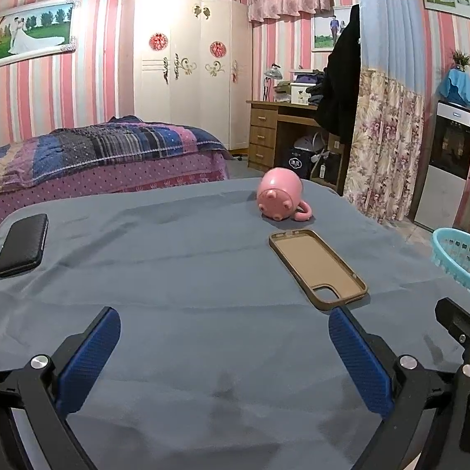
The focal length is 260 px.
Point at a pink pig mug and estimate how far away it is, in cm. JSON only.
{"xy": [281, 188], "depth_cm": 40.1}
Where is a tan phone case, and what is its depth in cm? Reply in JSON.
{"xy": [316, 266], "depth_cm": 30.7}
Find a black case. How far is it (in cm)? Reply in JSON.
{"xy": [21, 253], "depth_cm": 28.8}
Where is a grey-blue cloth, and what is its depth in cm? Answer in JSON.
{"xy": [224, 399], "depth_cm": 16.5}
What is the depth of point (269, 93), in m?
2.601
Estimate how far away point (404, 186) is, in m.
1.396
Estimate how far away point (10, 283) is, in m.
0.248
